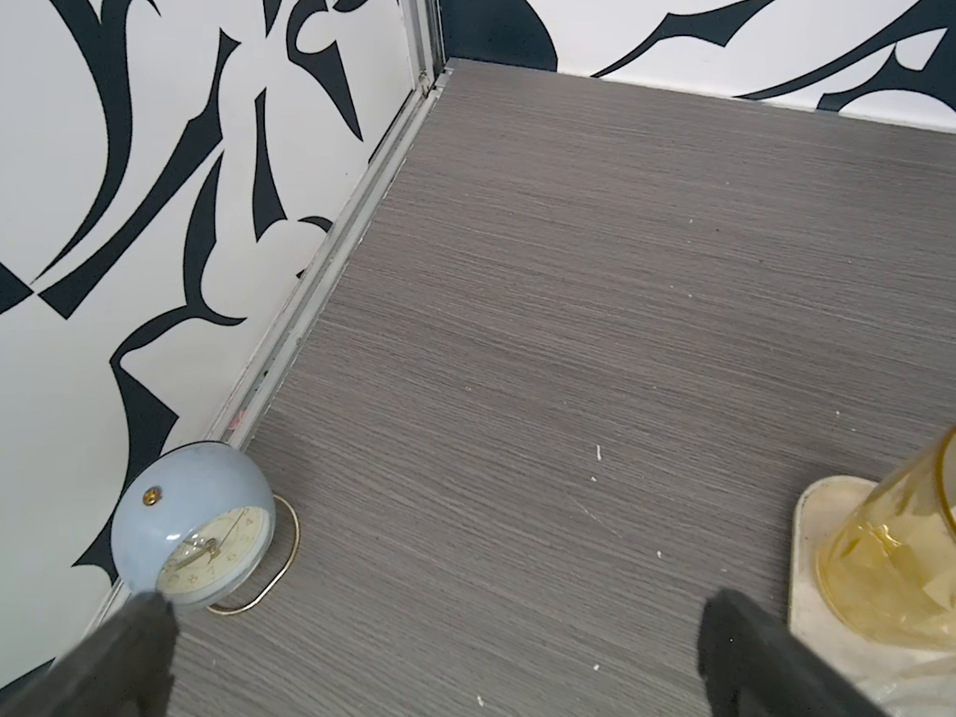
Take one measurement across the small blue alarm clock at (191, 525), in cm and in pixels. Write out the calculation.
Real size: about 8.5 cm
Edge pixels: (136, 480), (250, 573)
Apparent size = sqrt((250 - 136)^2 + (573 - 480)^2) = 147 px
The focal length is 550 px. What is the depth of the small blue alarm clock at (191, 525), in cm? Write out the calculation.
Depth = focal length * real size / apparent size = 550 * 8.5 / 147 = 31.8 cm
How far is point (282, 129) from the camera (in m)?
0.463
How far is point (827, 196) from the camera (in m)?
0.462
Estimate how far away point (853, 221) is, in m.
0.445
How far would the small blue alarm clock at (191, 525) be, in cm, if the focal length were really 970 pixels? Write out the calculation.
Depth = focal length * real size / apparent size = 970 * 8.5 / 147 = 56.1 cm
